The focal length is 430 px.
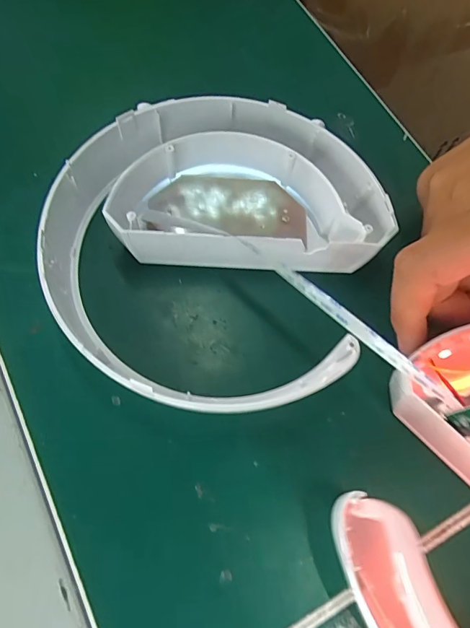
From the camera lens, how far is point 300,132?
0.224 meters

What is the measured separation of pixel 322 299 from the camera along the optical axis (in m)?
0.174

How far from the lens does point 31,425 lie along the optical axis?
0.183 metres

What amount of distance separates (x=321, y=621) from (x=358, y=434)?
7.2 cm

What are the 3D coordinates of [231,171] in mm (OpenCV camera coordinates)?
(-2, -76, 232)

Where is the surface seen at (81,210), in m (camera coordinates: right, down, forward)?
(-0.075, -0.051, 0.213)

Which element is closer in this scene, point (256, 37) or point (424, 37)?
point (256, 37)

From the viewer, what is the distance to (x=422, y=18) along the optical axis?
0.464m

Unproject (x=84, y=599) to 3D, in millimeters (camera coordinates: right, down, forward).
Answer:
(-56, 106, 161)

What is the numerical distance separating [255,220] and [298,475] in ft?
0.398

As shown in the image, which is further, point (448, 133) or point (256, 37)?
point (448, 133)

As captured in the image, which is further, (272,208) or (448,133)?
(448,133)

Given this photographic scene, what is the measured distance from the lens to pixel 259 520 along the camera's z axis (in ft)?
0.574

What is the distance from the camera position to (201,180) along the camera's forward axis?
0.740 feet

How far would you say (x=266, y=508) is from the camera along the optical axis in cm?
17.7

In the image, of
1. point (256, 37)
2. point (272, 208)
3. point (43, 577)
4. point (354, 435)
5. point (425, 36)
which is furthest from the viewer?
point (425, 36)

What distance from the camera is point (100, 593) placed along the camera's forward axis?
16.1 cm

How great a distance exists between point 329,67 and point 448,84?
0.283 meters

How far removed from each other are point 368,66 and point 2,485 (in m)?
0.542

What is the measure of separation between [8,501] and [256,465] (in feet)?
0.329

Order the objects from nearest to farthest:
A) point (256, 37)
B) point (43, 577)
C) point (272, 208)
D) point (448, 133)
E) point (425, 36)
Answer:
point (43, 577)
point (272, 208)
point (256, 37)
point (425, 36)
point (448, 133)

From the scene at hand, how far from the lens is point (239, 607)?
16.3cm

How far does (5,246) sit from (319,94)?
0.363 meters
